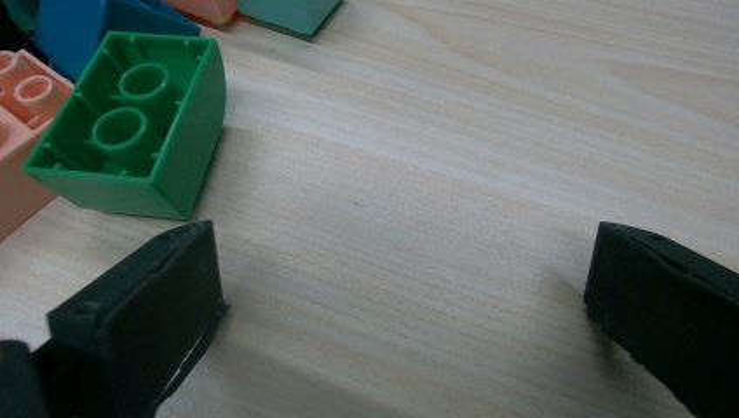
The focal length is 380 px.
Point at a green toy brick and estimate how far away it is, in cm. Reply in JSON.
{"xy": [121, 154], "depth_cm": 9.3}
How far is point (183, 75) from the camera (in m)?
0.11
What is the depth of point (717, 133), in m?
0.12
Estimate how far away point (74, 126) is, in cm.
9.7
